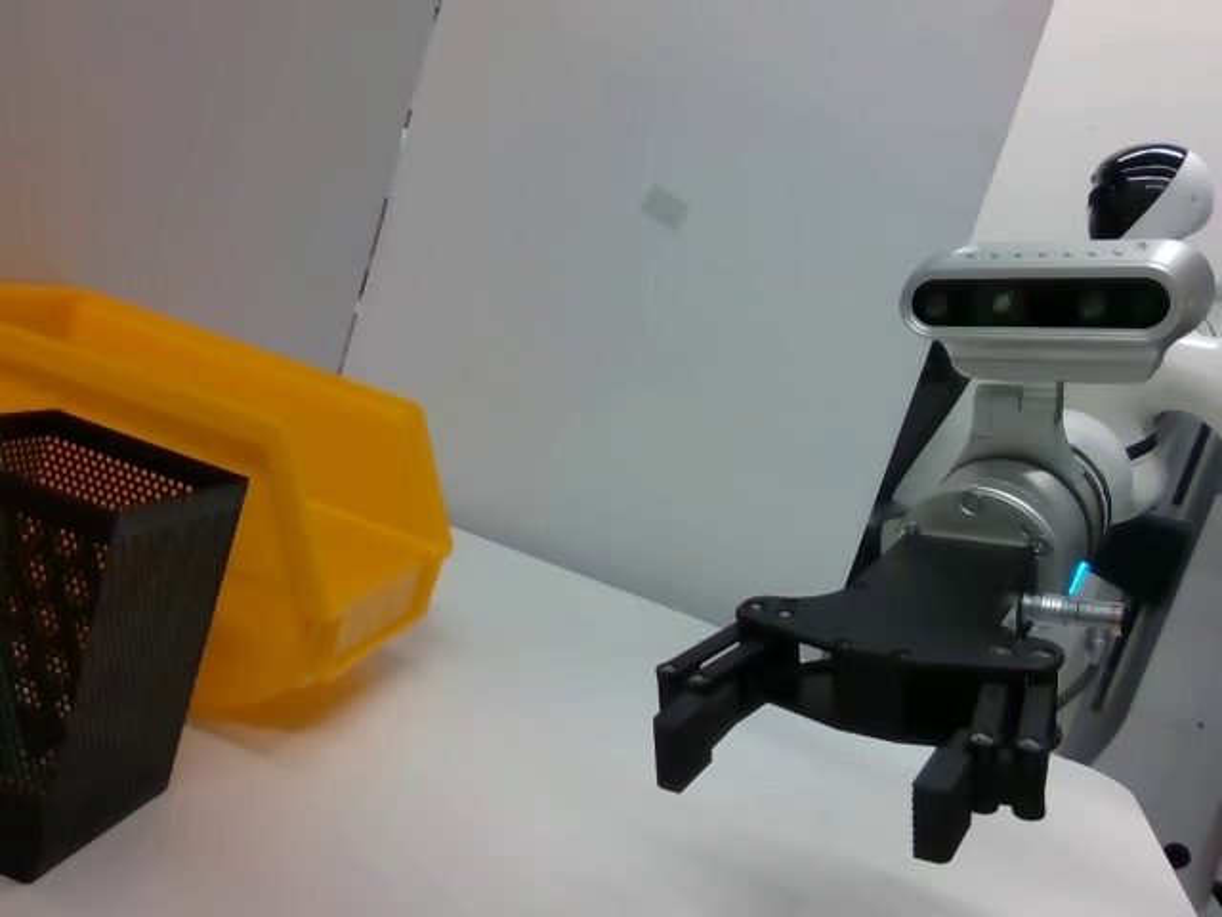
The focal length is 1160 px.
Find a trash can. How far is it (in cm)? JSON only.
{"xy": [147, 621], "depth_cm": 33.3}
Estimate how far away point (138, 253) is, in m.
0.606
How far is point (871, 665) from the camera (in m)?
0.326
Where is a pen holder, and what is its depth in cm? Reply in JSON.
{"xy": [86, 669], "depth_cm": 31.0}
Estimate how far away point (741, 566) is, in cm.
82.5
